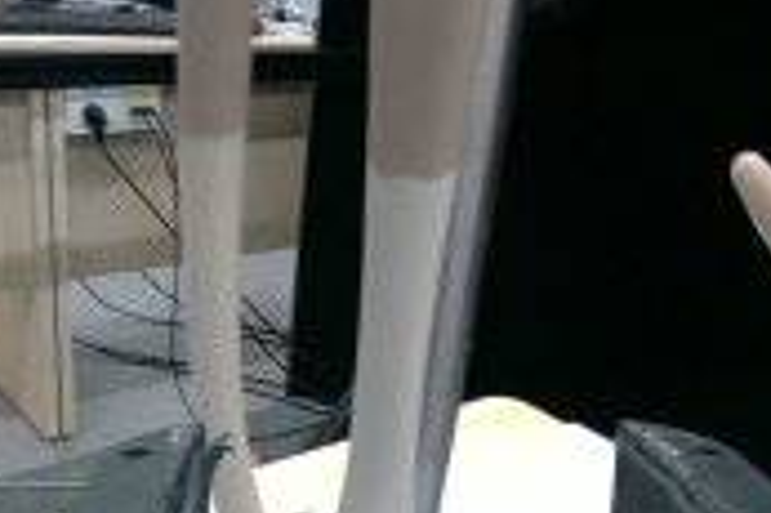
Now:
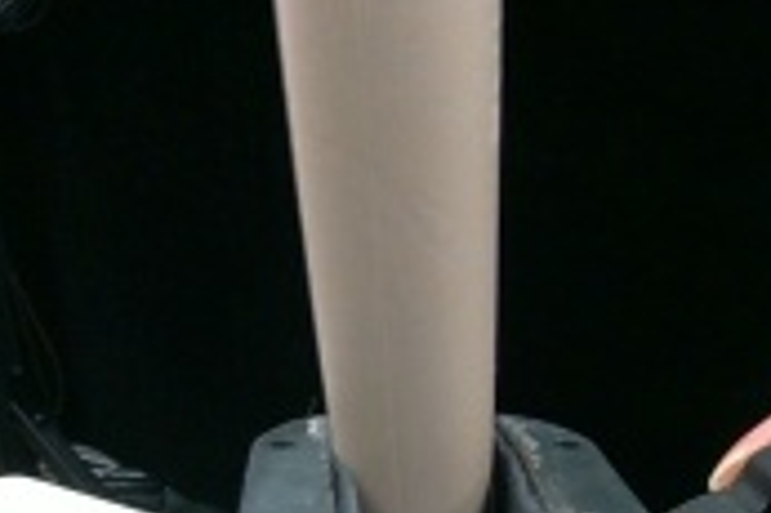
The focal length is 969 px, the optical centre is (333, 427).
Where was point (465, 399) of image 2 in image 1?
moved
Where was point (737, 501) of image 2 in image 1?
moved
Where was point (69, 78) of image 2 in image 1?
[582, 73]
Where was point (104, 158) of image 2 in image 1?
[592, 152]
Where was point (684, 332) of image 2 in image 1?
out of view
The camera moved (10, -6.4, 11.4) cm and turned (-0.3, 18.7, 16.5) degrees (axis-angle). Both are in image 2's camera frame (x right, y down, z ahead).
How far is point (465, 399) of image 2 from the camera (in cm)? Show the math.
Match in image 1: it moved, so can't triangulate
Estimated depth ≈ 8.7 cm
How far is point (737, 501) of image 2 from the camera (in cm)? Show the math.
Match in image 1: it moved, so can't triangulate
Estimated depth ≈ 14.7 cm
